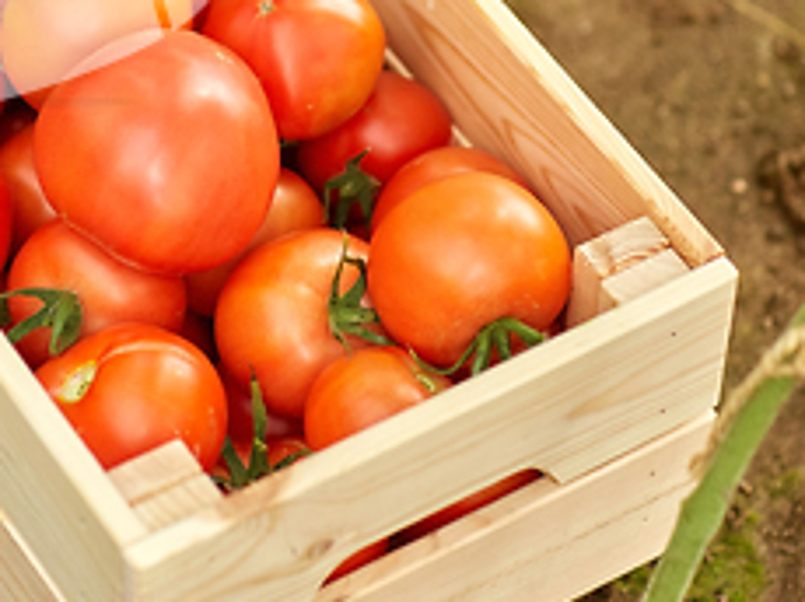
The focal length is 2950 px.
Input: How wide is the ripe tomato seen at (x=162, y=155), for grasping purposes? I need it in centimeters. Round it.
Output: About 8 centimeters
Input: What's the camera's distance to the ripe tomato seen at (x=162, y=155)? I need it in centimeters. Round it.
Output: About 99 centimeters
